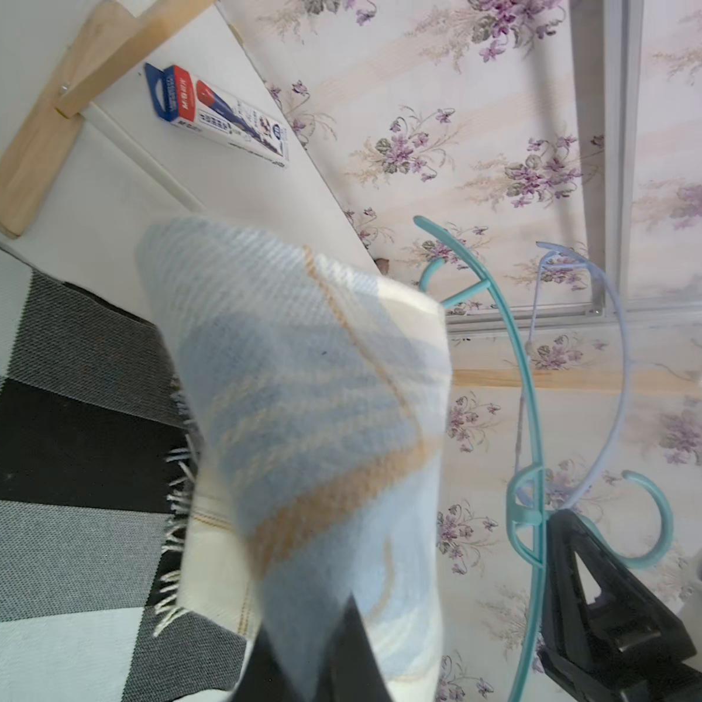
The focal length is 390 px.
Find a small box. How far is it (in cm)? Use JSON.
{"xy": [197, 106], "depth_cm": 40.7}
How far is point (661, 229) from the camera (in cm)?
60.5
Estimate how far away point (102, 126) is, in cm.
32.7
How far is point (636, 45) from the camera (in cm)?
39.3
